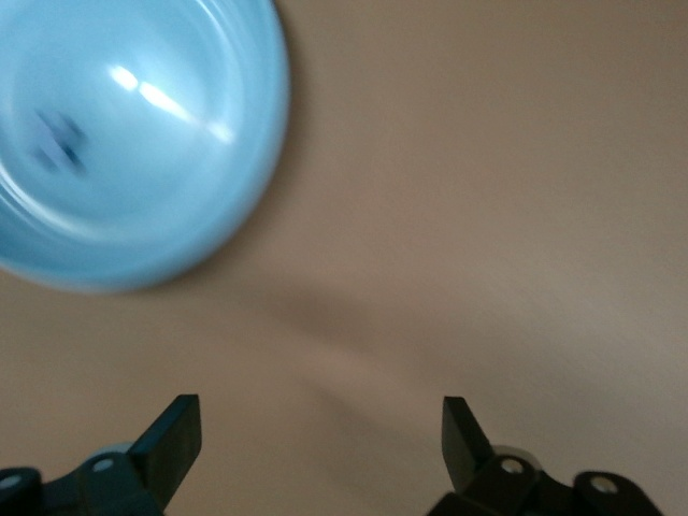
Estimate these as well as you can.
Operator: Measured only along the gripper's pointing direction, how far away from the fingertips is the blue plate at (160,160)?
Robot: 6.3 cm more.
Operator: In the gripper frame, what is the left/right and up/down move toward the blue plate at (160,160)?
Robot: Shift 8.8 cm to the left and 11.1 cm up.
